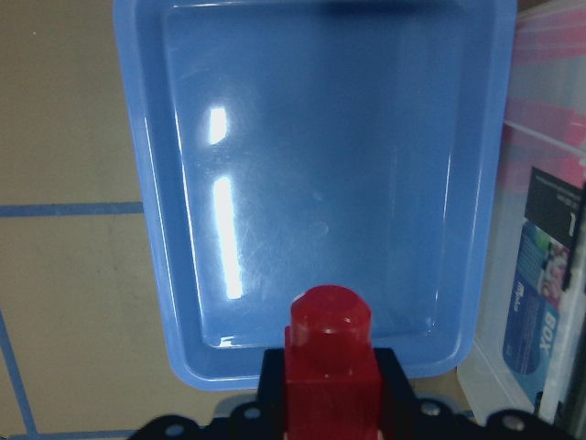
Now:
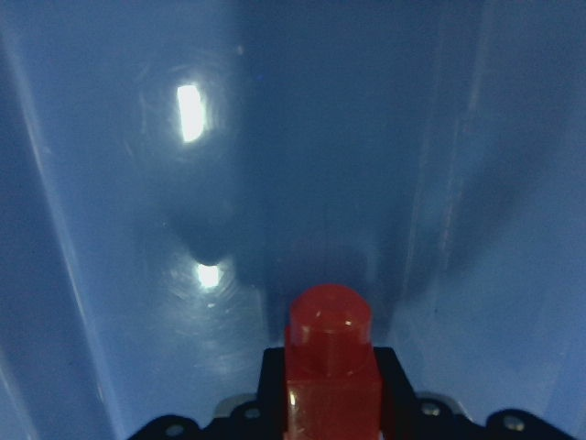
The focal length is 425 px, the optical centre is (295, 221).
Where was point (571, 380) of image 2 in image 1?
[430, 232]
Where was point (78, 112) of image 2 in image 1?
[189, 79]
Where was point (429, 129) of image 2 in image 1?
[333, 87]
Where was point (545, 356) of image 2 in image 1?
[411, 213]
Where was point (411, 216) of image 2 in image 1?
[330, 129]
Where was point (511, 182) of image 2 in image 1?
[375, 113]
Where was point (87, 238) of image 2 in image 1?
[186, 135]
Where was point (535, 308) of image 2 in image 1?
[400, 183]
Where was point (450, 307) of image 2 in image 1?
[355, 180]
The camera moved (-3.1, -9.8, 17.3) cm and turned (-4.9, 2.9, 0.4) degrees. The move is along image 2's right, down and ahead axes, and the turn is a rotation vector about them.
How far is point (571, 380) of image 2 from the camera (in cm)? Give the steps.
Match in image 1: (430, 232)
Lens distortion: small
With the camera's turn undone = (430, 232) rotated by (4.9, -2.9, -0.4) degrees = (407, 195)
Parallax in y = 195 − 380 = -185 px
Pixels from centre = 195 − 221 = -26 px
Depth = (focal length × move down − pixels from centre × move ahead) / parallax = (425 × (-9.8) − (-26) × 17.3) / (-185) = (-4165 − (-449.8)) / (-185) = -3715.2 / (-185) = 20.1 cm
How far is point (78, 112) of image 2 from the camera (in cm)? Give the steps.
Match in image 1: (189, 79)
Lens distortion: small
With the camera's turn undone = (189, 79) rotated by (4.9, -2.9, -0.4) degrees = (161, 36)
Parallax in x = 161 − 78 = 83 px
Pixels from centre = 161 − 295 = -134 px
Depth = (focal length × move right − pixels from centre × move ahead) / parallax = (425 × (-3.1) − (-134) × 17.3) / 83 = (-1317.5 − (-2318.2)) / 83 = 1000.7 / 83 = 12.1 cm
